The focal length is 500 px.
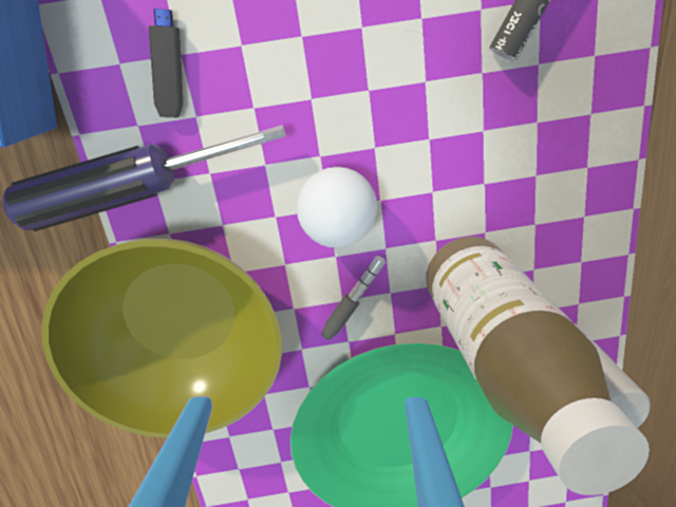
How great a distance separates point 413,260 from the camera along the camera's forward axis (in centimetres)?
28.7

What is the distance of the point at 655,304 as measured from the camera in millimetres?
1367

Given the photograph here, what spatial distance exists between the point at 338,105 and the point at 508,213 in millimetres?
113

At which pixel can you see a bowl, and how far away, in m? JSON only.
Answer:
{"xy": [161, 335], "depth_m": 0.288}

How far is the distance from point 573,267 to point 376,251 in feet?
0.39

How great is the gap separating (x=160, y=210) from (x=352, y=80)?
120 millimetres

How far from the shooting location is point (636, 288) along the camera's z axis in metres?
1.34

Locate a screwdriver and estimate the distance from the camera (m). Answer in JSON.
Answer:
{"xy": [107, 182], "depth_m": 0.232}

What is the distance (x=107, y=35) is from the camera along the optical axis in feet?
0.75

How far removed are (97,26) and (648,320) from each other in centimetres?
153.6

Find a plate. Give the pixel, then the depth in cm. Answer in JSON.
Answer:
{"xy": [371, 426], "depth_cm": 32.7}

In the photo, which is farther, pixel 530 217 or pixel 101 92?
pixel 530 217

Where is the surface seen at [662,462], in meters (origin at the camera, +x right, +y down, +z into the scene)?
(1.044, 0.670, 1.610)

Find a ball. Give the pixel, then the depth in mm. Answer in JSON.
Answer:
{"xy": [337, 207], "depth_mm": 230}

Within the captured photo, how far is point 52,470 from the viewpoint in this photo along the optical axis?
1.073 ft

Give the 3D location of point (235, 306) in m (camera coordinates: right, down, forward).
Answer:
(-0.058, 0.030, 0.284)

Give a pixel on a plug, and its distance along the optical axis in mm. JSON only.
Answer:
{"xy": [351, 301], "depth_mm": 284}

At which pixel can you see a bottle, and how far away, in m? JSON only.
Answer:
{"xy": [534, 365], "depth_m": 0.185}

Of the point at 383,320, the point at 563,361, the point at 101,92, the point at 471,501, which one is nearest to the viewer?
the point at 563,361

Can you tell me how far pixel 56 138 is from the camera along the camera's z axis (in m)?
0.25

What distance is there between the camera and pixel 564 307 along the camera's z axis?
309 millimetres

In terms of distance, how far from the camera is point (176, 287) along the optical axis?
27.7 cm

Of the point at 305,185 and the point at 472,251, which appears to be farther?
the point at 472,251
